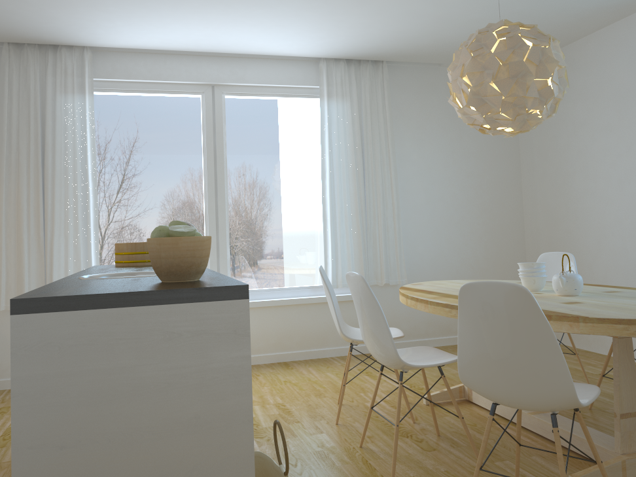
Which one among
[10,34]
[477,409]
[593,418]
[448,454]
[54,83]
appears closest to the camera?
[448,454]

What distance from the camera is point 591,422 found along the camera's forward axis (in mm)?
3268

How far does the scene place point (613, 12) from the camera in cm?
437

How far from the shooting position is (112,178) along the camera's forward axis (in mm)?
4839

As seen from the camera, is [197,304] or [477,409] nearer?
[197,304]

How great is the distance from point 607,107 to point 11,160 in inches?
189

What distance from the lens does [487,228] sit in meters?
5.74

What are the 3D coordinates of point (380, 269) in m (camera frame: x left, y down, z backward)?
(-0.57, 0.28, -5.31)

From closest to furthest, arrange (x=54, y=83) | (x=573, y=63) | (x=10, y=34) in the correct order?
(x=10, y=34) < (x=54, y=83) < (x=573, y=63)

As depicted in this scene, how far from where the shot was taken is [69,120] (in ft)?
15.0

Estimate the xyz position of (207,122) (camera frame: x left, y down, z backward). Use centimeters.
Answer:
(97, -102, -503)

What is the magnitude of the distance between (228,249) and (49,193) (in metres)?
1.51

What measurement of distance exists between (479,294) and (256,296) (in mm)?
3321

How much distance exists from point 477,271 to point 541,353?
12.6 feet

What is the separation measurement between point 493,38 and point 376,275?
2747 millimetres

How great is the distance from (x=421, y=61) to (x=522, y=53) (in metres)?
2.67

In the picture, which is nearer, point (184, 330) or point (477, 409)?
point (184, 330)

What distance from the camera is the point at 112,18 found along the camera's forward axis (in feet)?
13.3

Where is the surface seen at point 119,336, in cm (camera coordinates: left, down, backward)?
(52, 25, -152)

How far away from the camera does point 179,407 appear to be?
5.12ft

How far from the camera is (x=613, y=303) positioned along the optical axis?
104 inches

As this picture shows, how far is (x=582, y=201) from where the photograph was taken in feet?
16.6

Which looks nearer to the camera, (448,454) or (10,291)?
(448,454)
